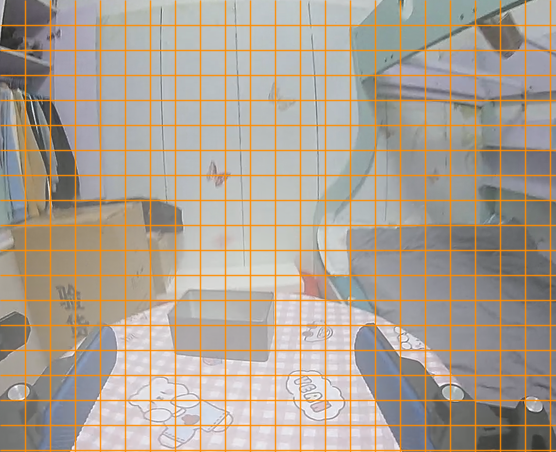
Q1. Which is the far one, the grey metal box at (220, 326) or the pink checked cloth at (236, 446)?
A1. grey metal box

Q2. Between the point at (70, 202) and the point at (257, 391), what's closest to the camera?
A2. point at (257, 391)

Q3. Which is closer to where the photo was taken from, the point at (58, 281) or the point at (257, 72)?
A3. point at (58, 281)

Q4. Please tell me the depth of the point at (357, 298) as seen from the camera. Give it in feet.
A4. 4.0

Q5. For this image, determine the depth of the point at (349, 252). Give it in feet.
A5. 4.8

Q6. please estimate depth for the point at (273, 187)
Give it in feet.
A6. 5.5

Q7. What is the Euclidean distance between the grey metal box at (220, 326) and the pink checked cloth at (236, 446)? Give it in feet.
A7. 0.6

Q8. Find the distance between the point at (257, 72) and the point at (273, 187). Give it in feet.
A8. 2.0

